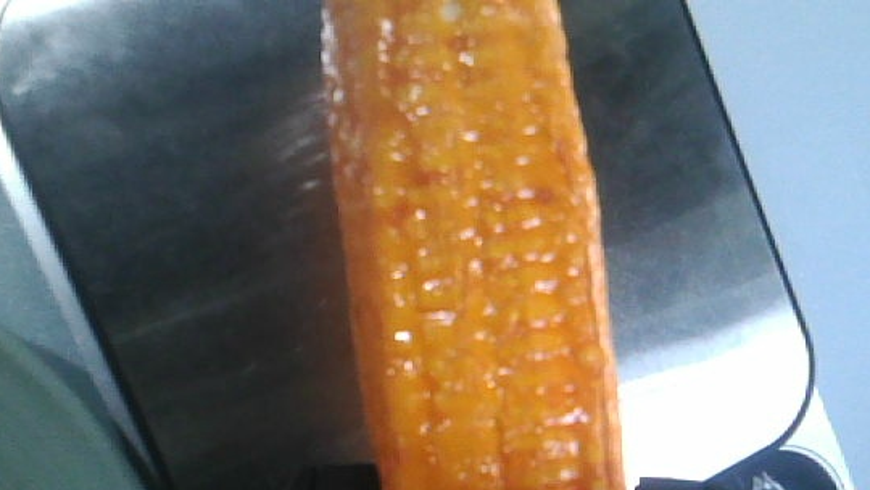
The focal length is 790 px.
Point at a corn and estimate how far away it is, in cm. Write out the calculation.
Location: (468, 208)
Opposite edges: (363, 390), (612, 360)
Size in pixels = sqrt((612 - 363)**2 + (390 - 360)**2) = 251 px
True size ~ 3.1 cm
Depth = focal length * true size / size in pixels = 790 * 3.1 / 251 = 9.8 cm
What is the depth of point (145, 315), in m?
0.141
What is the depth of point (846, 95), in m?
0.234
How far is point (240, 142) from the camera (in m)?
0.147
